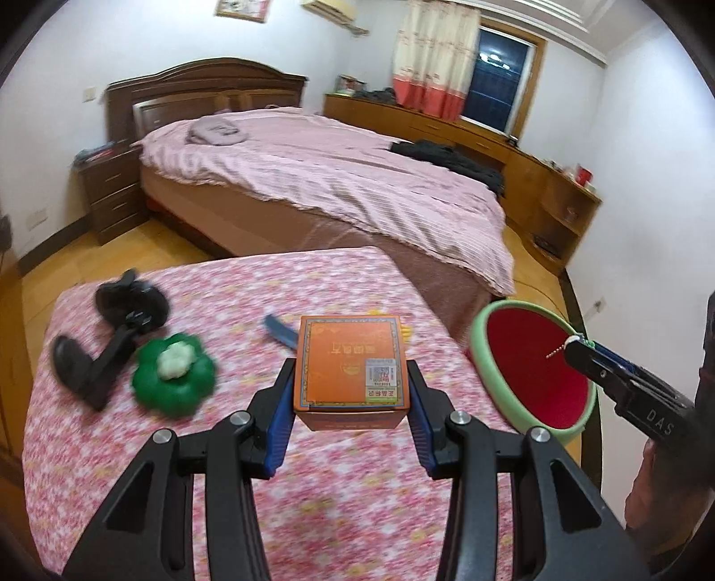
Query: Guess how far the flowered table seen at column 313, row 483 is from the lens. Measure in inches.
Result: ~7.4 inches.
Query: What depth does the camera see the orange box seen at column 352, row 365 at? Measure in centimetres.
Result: ~10.0 centimetres.
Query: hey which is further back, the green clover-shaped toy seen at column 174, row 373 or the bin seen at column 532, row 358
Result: The bin.
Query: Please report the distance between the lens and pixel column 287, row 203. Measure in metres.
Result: ~0.837 metres.
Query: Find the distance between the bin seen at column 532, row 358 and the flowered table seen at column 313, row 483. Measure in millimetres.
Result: ~449 millimetres.
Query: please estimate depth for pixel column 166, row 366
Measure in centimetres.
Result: ~20.0 centimetres.
